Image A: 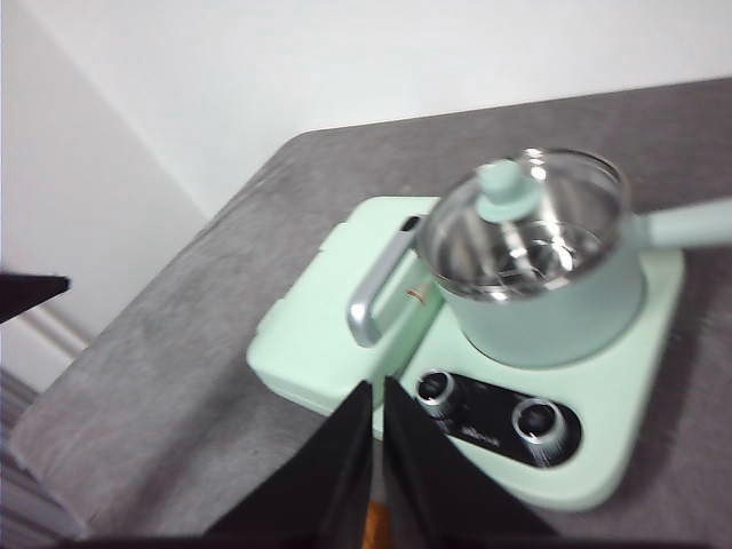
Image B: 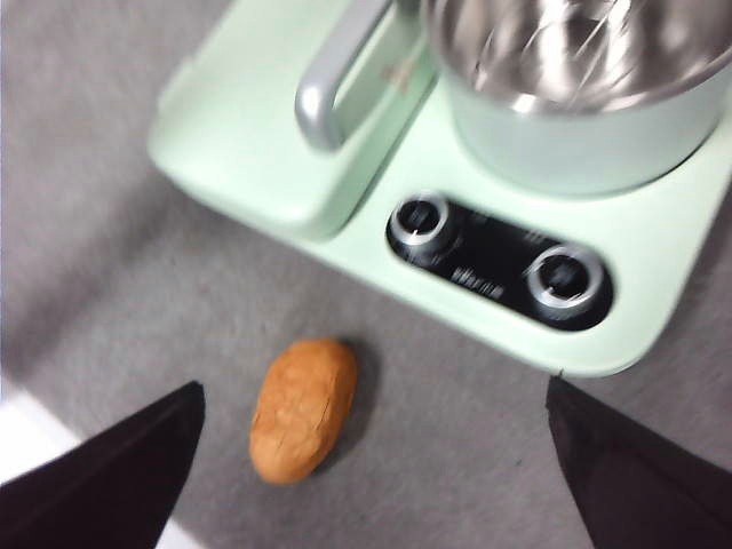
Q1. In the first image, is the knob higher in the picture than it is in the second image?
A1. no

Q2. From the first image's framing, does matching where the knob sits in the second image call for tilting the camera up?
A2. no

